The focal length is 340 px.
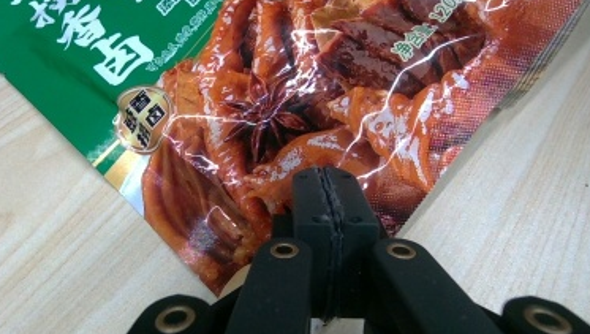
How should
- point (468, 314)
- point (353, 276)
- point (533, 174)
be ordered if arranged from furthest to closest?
1. point (533, 174)
2. point (353, 276)
3. point (468, 314)

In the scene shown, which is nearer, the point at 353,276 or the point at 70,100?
the point at 353,276

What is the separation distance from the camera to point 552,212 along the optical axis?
0.12 meters

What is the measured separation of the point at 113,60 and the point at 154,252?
0.255 ft

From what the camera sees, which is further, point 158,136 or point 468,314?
point 158,136

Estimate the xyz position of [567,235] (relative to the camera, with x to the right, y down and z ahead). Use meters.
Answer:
(0.090, 0.023, 0.113)

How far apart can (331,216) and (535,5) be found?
0.11 meters

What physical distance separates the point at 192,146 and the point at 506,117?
11.9 cm

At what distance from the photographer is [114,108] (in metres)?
0.13

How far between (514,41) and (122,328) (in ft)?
0.52

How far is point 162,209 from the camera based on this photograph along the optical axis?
4.57 inches

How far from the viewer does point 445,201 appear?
11.9cm

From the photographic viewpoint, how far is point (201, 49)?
13.0 centimetres

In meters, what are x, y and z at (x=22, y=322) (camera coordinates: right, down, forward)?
(-0.084, 0.048, 0.103)

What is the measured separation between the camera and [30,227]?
11.6cm

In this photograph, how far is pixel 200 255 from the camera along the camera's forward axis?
10.9cm

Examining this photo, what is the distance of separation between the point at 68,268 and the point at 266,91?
8.8 centimetres

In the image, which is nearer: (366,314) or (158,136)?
(366,314)

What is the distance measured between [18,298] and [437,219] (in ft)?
0.46

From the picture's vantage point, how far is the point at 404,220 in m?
0.11

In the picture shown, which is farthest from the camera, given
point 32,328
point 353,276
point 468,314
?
point 32,328

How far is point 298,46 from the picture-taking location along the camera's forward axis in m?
0.12

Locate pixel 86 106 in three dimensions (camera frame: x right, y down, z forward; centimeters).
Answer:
(-8.0, -2.3, 13.1)
